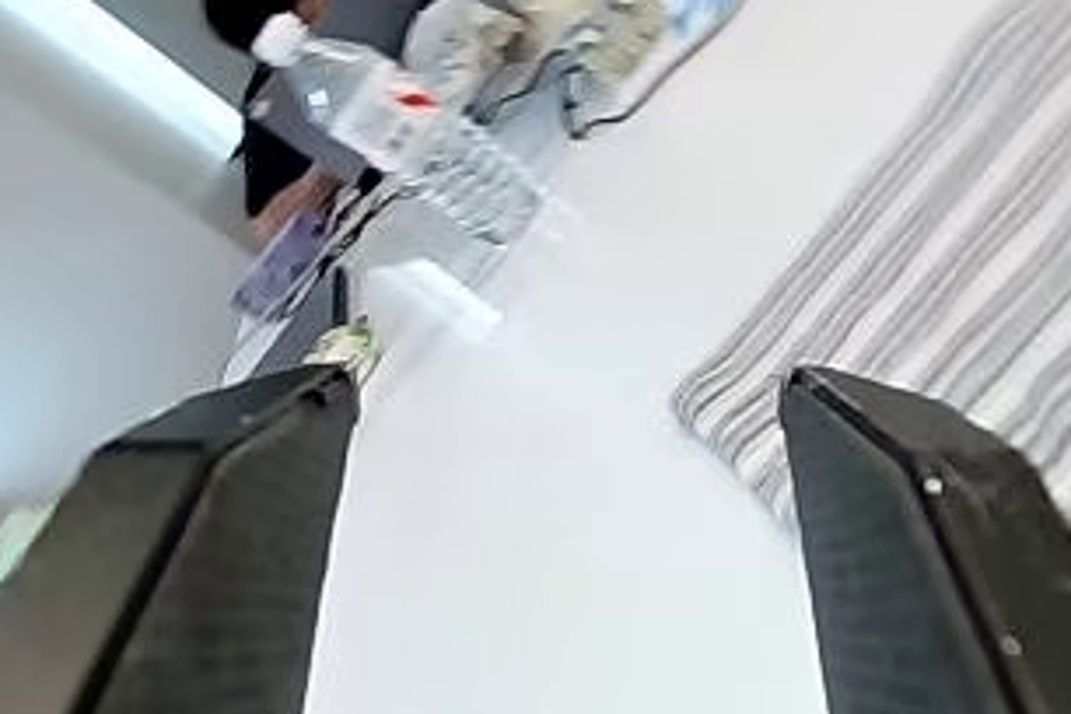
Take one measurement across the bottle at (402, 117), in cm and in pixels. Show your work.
Actual size ≈ 6.9 cm
Edge pixels: (370, 164), (426, 84)
Apparent size = √((426 − 370)² + (164 − 84)²) = 98 px
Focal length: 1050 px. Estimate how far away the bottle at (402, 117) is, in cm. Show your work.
Depth = focal length × actual size ÷ apparent size = 1050 × 6.9 ÷ 98 = 73.9 cm
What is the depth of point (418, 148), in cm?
74.9
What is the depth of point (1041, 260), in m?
0.306
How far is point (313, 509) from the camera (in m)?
0.090
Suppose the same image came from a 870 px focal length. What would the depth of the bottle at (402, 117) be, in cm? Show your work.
Depth = focal length × actual size ÷ apparent size = 870 × 6.9 ÷ 98 = 61.3 cm
